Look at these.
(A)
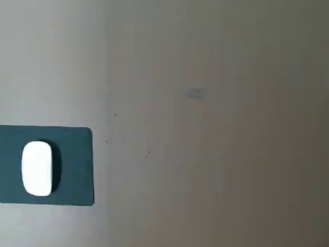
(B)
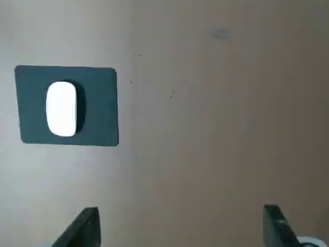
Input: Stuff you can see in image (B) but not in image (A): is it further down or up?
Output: down
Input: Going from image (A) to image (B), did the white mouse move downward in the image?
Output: no
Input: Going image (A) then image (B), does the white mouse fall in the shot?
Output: no
